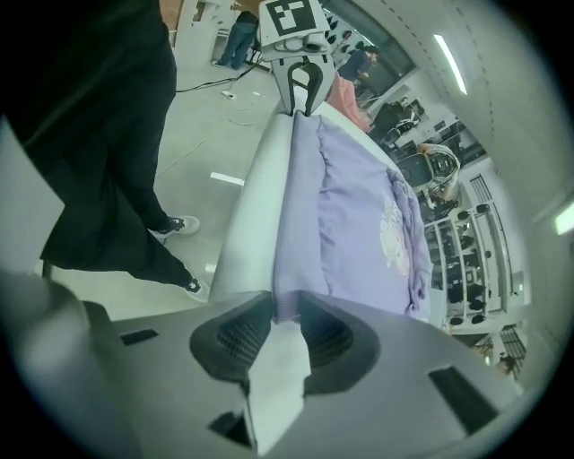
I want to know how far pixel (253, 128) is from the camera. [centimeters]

123.3

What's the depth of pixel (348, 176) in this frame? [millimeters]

213

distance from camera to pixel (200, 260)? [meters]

0.746

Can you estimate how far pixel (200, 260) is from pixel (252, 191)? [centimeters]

82.6

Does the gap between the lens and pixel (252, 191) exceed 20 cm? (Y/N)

N

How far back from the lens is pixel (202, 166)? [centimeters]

89.6

